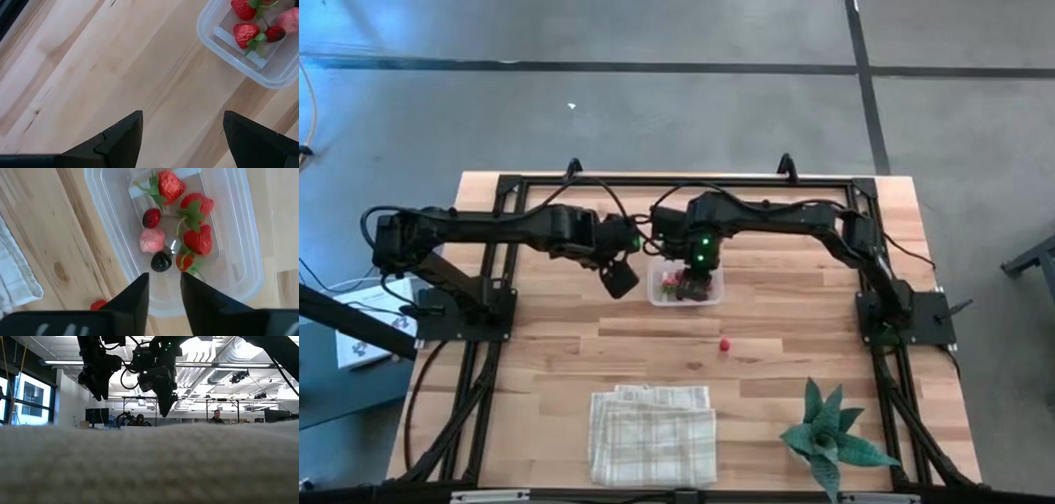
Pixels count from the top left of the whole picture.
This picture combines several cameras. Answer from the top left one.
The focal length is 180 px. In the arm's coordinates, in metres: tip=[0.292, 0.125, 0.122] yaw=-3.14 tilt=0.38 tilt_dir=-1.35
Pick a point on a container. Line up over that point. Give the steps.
Container: pixel (267, 71)
Going straight down, the gripper lands at: (187, 105)
Error right in the picture ≈ 0.107 m
Error up in the picture ≈ 0.047 m
Picture right, in the arm's axes = (cos(yaw), sin(yaw)) = (cos(-3.14), sin(-3.14)) = (-1.000, -0.002)
Picture up, in the arm's axes = (-sin(yaw), cos(yaw)) = (0.002, -1.000)
Move = error right * picture right + error up * picture up = 0.107 * (-1.000, -0.002) + 0.047 * (0.002, -1.000) = (-0.107, -0.047) m
Target = tip + move = (0.292, 0.125) + (-0.107, -0.047) = (0.185, 0.078) m
Length of the move = sqrt((-0.107)^2 + (-0.047)^2) = 0.117 m
Already lined up (within 0.02 m)? 0.117 >= 0.02, so no
